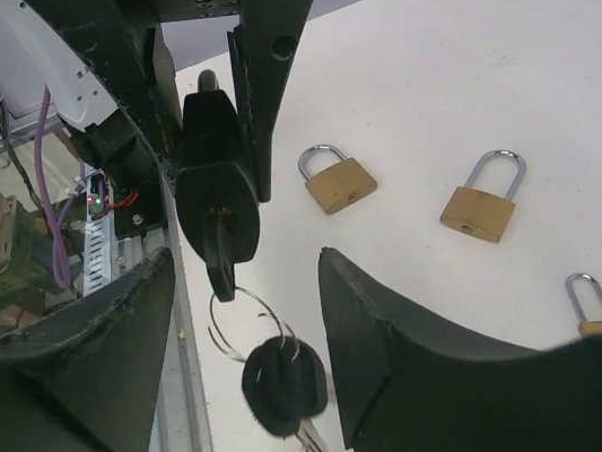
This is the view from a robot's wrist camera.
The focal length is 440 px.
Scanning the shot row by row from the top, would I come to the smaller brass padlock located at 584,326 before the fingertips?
no
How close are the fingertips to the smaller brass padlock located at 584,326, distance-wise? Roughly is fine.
around 0.35 meters
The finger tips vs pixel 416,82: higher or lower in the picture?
lower
